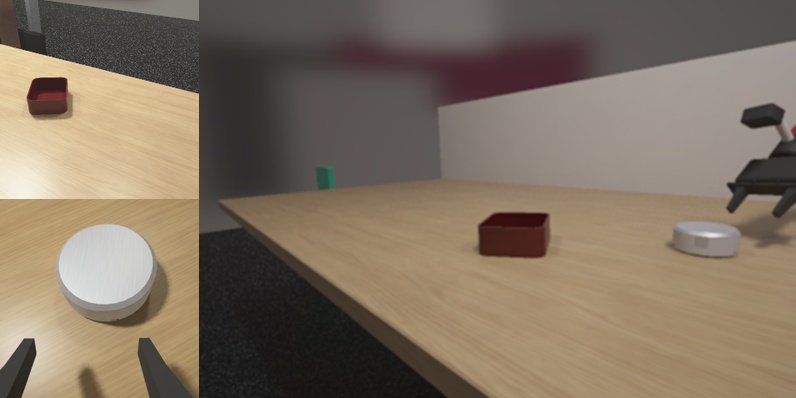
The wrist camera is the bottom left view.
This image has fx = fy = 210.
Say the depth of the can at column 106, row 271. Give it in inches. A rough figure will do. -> It's roughly 7 inches from the lens.
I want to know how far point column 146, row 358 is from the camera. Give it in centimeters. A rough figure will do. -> Looks like 11 centimeters.
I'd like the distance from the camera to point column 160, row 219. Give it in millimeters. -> Approximately 230 millimeters.
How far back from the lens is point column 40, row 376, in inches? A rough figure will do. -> Approximately 7 inches.
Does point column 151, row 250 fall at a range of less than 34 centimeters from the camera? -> Yes.
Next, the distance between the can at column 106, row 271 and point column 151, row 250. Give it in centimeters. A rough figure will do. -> It's about 4 centimeters.
